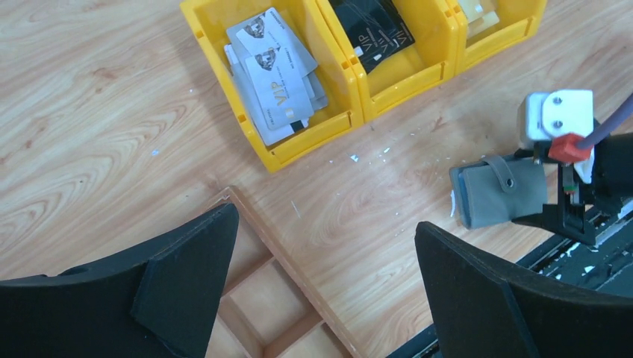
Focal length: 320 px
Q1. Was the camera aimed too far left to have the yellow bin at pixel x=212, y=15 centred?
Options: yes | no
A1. no

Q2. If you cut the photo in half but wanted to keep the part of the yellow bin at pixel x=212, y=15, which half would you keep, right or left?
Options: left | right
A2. left

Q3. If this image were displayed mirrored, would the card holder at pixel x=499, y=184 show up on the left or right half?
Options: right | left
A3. left

